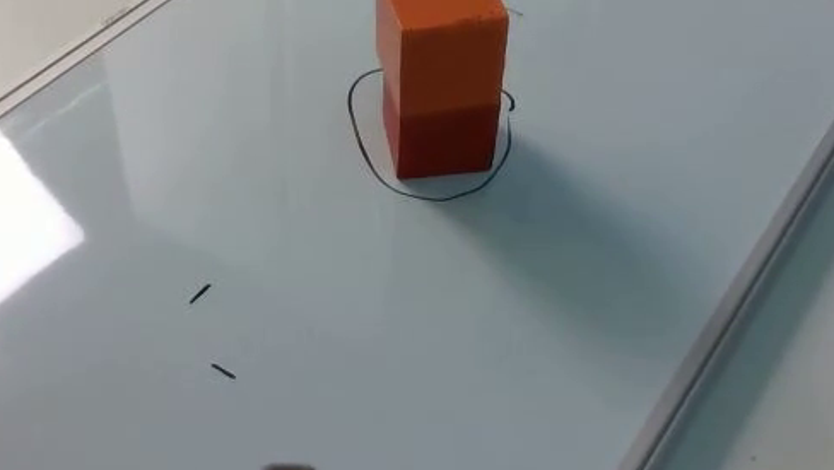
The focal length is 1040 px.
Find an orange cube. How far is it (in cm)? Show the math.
Position in the image: (440, 5)
Edges: (384, 71), (503, 60)
Span in the image = √((503 − 384)² + (71 − 60)²) = 120 px
Real span ≈ 5.6 cm
Depth = focal length × real span / span in the image = 1040 × 5.6 / 120 = 48.5 cm
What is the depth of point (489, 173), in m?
0.537
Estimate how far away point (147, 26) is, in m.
0.623
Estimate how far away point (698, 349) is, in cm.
46.9
